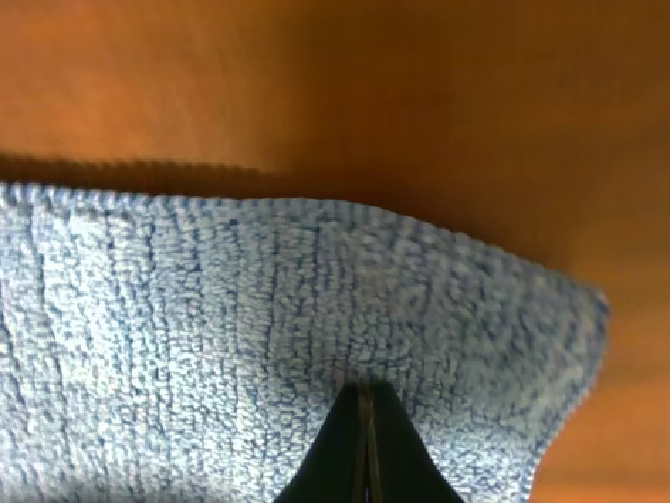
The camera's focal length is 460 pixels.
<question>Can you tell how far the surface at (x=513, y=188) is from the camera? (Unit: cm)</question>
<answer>Looks like 8.0 cm.</answer>
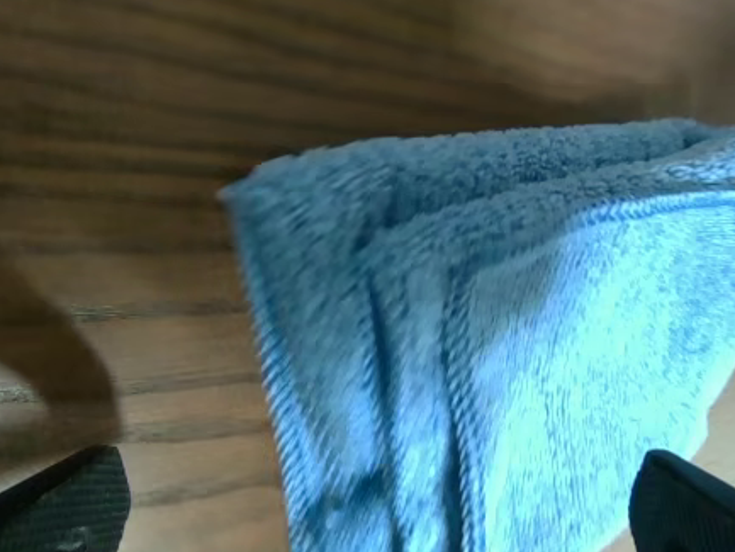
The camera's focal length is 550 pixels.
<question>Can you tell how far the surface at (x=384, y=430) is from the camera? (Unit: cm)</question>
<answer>Looks like 11.0 cm.</answer>
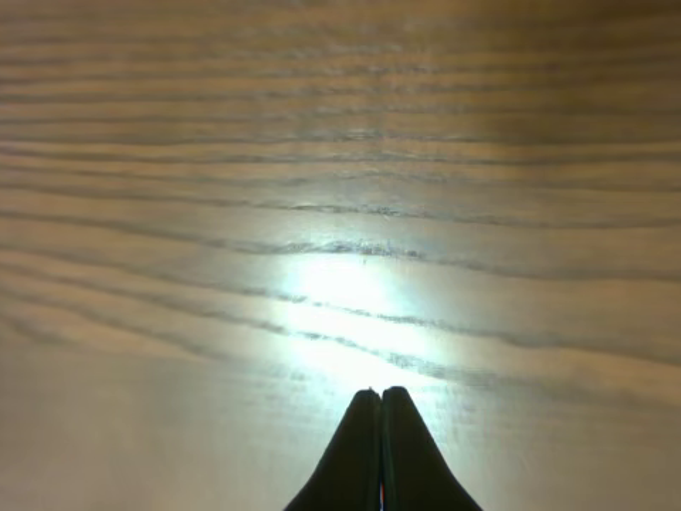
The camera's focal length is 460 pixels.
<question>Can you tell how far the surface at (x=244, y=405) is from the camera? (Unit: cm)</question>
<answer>Looks like 20.0 cm.</answer>
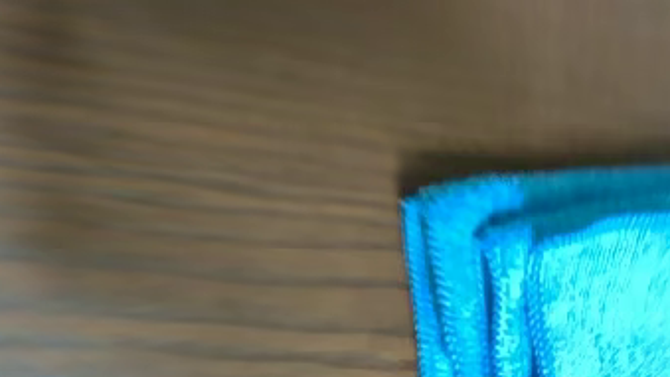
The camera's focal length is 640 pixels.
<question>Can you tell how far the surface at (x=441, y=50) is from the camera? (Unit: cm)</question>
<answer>Looks like 21.9 cm.</answer>
